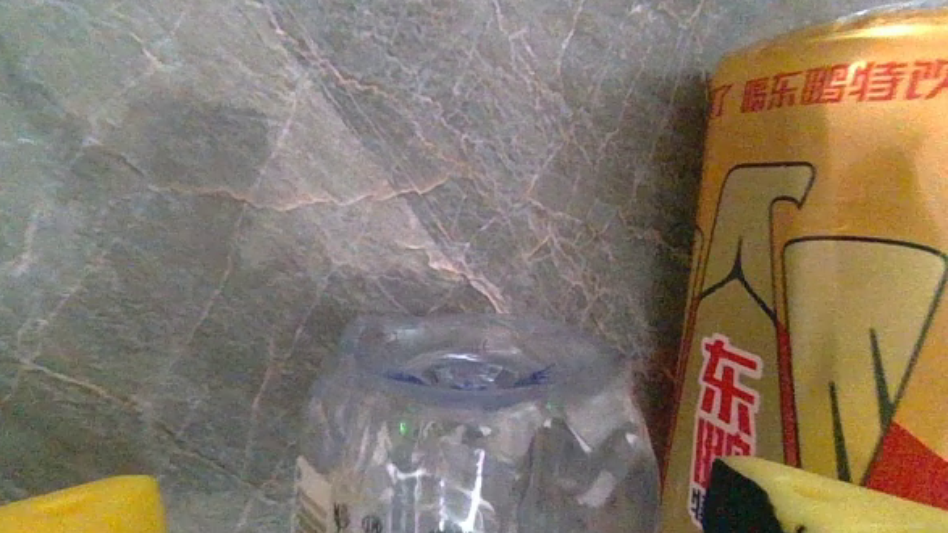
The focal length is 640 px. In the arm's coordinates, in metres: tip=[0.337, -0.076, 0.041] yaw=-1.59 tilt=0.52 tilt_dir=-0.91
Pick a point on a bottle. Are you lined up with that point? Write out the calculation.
Bottle: at (813, 359)
Going straight down, the gripper lands at: (431, 491)
Error right in the image ≈ 0.057 m
Error up in the image ≈ 0.017 m
Image right, in the arm's axes = (cos(yaw), sin(yaw)) = (cos(-1.59), sin(-1.59)) = (-0.019, -1.000)
Image up, in the arm's axes = (-sin(yaw), cos(yaw)) = (1.000, -0.019)
Move = error right · image right + error up · image up = 0.057 · (-0.019, -1.000) + 0.017 · (1.000, -0.019) = (0.016, -0.057) m
Goal = tip + move = (0.337, -0.076) + (0.016, -0.057) = (0.353, -0.133) m
Distance to move = √(0.016² + (-0.057)²) = 0.059 m
Lined up (within 0.02 m)? 0.059 ≥ 0.02, so no
